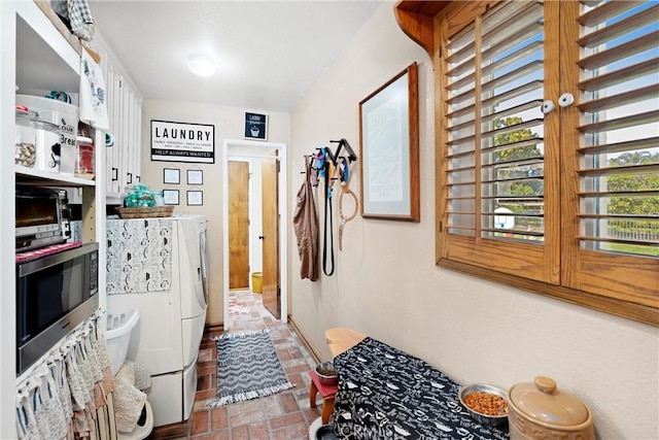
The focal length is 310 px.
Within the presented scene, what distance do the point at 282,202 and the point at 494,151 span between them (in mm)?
3006

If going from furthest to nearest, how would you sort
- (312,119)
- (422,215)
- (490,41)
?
(312,119) → (422,215) → (490,41)

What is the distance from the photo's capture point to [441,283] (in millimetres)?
1289

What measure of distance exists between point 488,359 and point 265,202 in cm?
364

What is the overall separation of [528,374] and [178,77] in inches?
125

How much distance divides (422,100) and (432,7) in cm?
35

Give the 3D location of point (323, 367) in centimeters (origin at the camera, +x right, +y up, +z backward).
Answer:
(-4, -94, -197)

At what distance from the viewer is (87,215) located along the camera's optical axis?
1374 millimetres

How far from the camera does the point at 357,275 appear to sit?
206cm

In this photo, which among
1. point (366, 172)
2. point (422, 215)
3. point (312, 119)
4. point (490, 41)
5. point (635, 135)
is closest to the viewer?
point (635, 135)

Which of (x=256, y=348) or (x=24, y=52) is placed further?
(x=256, y=348)

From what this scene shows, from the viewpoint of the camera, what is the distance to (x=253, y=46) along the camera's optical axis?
218 centimetres

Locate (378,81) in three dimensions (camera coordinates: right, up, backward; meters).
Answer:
(0.28, 0.79, -1.77)

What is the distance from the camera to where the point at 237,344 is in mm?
3207

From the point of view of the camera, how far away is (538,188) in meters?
0.89

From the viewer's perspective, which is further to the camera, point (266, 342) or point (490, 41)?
point (266, 342)

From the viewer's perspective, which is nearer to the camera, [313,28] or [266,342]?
[313,28]

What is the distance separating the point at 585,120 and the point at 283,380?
8.36ft

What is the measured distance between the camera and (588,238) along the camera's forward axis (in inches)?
29.7

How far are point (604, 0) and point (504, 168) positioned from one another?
17.7 inches

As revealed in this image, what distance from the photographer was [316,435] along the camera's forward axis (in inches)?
64.6

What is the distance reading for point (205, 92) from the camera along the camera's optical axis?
3.10 metres

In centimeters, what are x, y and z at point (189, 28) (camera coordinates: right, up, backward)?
(-89, 122, -196)
